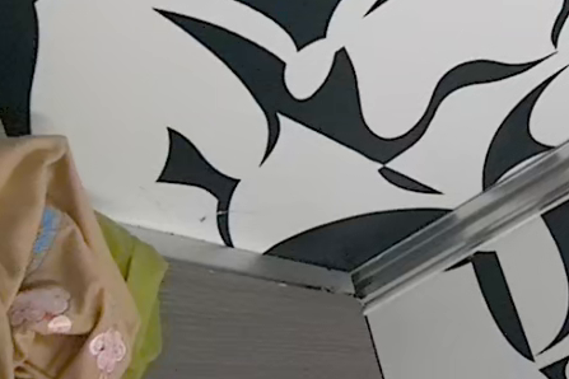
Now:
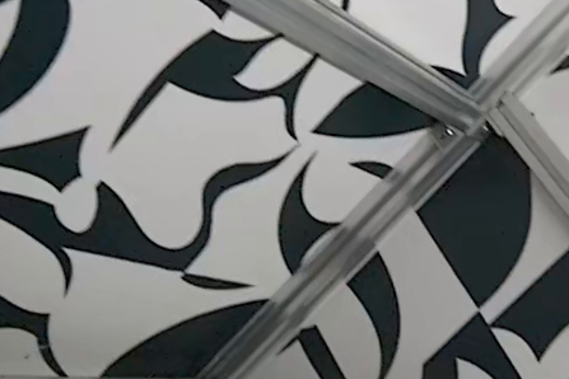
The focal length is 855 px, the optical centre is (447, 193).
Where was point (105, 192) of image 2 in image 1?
[341, 60]
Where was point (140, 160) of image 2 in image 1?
[391, 33]
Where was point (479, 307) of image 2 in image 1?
out of view
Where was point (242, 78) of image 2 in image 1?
out of view
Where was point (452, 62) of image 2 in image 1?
out of view
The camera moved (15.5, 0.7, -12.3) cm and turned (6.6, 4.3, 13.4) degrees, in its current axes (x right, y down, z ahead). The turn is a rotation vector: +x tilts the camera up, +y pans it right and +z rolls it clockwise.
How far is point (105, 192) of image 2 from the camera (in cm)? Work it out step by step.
Match in image 1: (341, 60)
Lens distortion: small, but non-square pixels can throw off triangulation
Depth by eye ≈ 69.2 cm
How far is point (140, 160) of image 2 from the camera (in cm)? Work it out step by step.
Match in image 1: (391, 33)
Lens distortion: small, but non-square pixels can throw off triangulation
Depth by eye ≈ 69.1 cm
